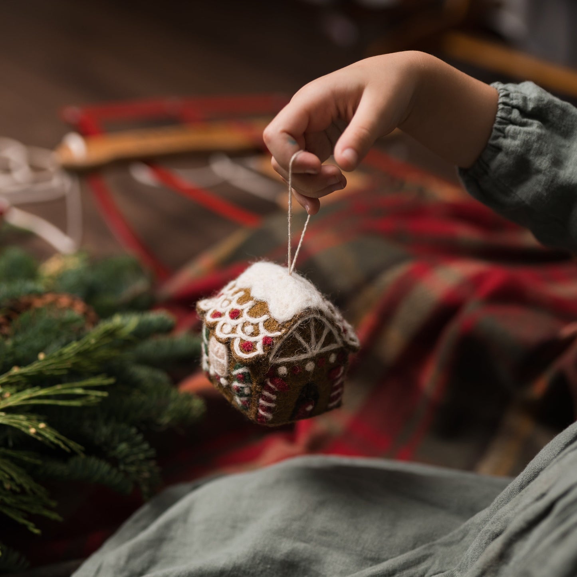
is the white hanging string loop closer than 700 millimeters to the camera Answer: Yes.
is the felt ornament at (275, 342) closer than 300 millimeters to the camera Answer: No.
is the spot at (397, 344) closer than 300 millimeters to the camera Answer: No.
is the spot at (357, 88) closer than 930 millimeters to the camera Answer: Yes.
is the spot at (45, 328) closer than 700 millimeters to the camera Answer: Yes.
is the spot at (110, 416) closer than 400 millimeters to the camera Answer: No.
